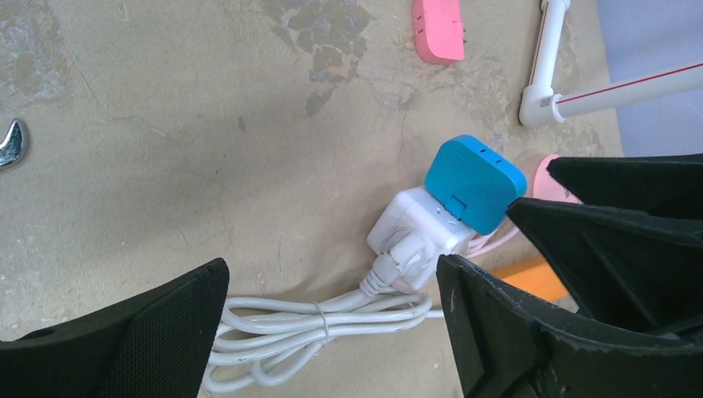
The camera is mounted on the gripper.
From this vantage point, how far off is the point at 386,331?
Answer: It's roughly 27.2 cm from the lens.
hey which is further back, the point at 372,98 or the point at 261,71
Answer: The point at 372,98 is more distant.
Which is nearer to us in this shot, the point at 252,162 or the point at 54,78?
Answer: The closer one is the point at 54,78.
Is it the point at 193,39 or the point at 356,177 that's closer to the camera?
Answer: The point at 193,39 is closer.
